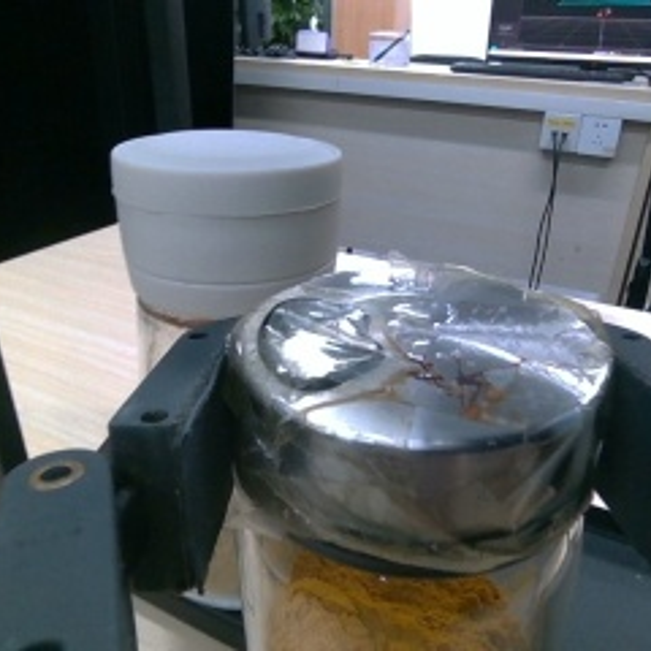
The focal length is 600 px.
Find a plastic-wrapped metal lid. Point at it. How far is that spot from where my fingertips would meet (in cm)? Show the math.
Where the fingertips would meet: pixel (403, 360), depth: about 11.2 cm
Plastic-wrapped metal lid: pixel (419, 372), depth: about 7.7 cm
Ahead = object depth - fingertip depth = 7.7 - 11.2 = -3.5 cm
Right of the fingertips: about -0.1 cm
Down from the fingertips: about 0.0 cm
Total distance = sqrt(ahead^2 + right^2 + down^2) = sqrt((-3.5)^2 + (-0.1)^2 + 0.0^2) = 3.5 cm
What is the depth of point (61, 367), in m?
0.347
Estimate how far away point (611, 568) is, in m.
0.221
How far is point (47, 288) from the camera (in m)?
0.449
